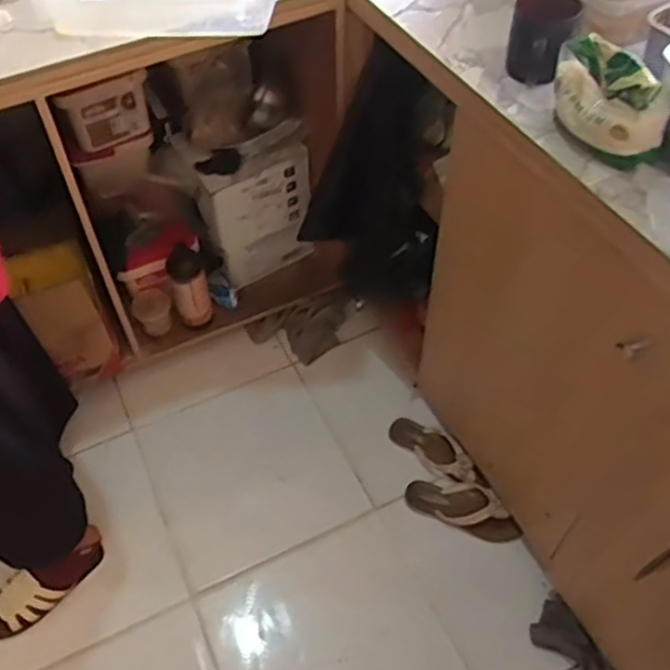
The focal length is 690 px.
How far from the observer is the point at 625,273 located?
31.09 inches

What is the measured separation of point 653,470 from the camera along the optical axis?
32.46 inches

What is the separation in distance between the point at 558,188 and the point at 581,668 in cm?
78.6

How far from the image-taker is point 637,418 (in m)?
0.826

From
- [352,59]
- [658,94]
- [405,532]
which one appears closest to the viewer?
[658,94]

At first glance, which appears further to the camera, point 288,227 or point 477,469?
point 288,227

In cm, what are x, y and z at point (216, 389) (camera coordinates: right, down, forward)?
(-27.0, 12.4, 157.0)

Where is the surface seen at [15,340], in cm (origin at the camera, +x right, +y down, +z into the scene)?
(-57.5, 1.1, 120.9)

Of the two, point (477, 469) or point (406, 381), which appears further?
point (406, 381)

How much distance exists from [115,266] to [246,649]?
81.7 cm

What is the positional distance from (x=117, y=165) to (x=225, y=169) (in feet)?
0.954

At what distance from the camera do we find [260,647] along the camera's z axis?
1.266 meters

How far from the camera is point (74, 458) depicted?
1.472m

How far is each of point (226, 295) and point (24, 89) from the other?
68.4 centimetres

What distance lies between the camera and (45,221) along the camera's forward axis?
1.568 metres

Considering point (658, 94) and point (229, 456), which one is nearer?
point (658, 94)

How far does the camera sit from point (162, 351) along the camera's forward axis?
1.621 m

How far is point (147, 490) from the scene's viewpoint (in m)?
1.412

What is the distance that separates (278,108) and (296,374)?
1.926 ft

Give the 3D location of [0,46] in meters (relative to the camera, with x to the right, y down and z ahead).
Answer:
(-0.508, -0.437, 0.997)

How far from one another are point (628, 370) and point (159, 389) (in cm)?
104.3

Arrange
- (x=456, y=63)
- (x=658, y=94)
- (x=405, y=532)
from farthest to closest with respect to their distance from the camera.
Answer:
(x=405, y=532), (x=456, y=63), (x=658, y=94)

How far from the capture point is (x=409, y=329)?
1589 mm
